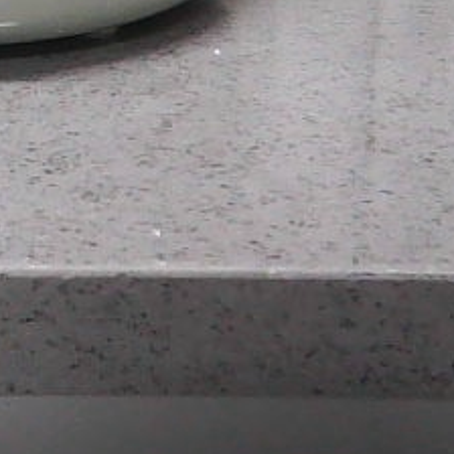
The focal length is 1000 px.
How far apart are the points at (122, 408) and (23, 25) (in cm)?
14.0
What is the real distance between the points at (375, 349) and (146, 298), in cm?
6.1
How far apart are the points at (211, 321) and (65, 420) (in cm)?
6.7
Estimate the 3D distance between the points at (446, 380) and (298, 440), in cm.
5.5
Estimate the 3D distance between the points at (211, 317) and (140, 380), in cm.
2.7
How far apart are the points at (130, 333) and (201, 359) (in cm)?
2.0
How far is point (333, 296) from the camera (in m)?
0.25
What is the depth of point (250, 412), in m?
0.29
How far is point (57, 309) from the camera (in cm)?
25.6
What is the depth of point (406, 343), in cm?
25.9
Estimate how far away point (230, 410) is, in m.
0.29
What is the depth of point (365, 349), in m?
0.26
